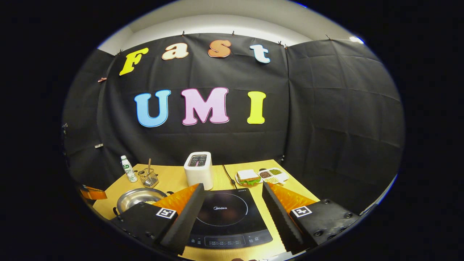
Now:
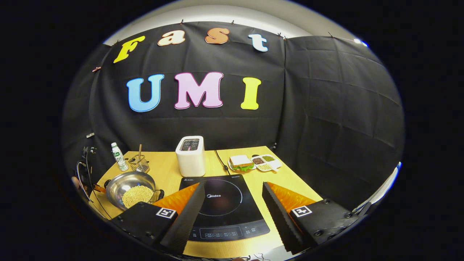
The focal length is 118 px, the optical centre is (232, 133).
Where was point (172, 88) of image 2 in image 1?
[179, 105]
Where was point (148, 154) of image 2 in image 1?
[157, 168]
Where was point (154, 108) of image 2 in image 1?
[162, 123]
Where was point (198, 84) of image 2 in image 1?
[204, 100]
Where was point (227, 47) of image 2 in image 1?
[230, 61]
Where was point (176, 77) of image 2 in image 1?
[182, 93]
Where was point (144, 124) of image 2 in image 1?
[153, 139]
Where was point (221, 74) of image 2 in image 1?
[226, 90]
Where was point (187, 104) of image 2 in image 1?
[194, 121]
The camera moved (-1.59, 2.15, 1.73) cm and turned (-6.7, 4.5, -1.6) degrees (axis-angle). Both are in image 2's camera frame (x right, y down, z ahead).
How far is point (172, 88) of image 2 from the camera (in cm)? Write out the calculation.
In image 1: (179, 105)
Lens distortion: too large to triangulate
Estimated depth ~ 71.4 cm
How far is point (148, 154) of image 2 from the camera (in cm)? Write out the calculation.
In image 1: (157, 168)
Lens distortion: too large to triangulate
Estimated depth ~ 69.8 cm
